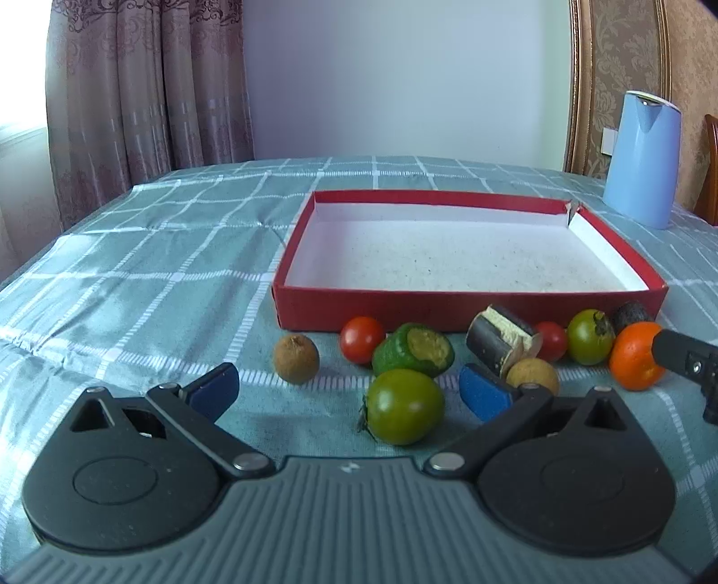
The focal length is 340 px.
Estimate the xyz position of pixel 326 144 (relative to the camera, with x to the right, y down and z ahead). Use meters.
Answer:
(-0.093, -0.543, 1.218)

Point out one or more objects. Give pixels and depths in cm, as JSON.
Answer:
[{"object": "green tomato", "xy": [404, 406], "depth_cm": 12.8}, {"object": "brown longan", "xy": [295, 358], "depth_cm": 16.5}, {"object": "shallow red box", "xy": [466, 306], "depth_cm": 19.3}, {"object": "red tomato", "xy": [361, 338], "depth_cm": 18.1}]

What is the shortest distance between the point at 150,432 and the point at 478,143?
1214 millimetres

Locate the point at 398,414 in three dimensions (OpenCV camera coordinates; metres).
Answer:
(0.020, 0.052, 0.127)

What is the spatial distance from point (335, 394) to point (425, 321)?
72 millimetres

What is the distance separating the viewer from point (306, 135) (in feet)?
3.991

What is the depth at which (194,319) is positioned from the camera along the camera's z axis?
0.222m

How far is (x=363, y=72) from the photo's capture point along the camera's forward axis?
1027 millimetres

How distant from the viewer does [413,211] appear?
1.166ft

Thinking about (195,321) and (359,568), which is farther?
(195,321)

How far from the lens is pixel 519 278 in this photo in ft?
0.852

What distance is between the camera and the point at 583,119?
2.521ft

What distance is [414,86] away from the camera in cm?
100.6

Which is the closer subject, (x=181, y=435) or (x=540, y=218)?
(x=181, y=435)

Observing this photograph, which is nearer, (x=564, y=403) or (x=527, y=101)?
(x=564, y=403)

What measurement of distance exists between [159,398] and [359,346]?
11.5cm

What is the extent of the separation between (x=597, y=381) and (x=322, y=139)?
124.8 centimetres

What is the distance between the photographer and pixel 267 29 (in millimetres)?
1005
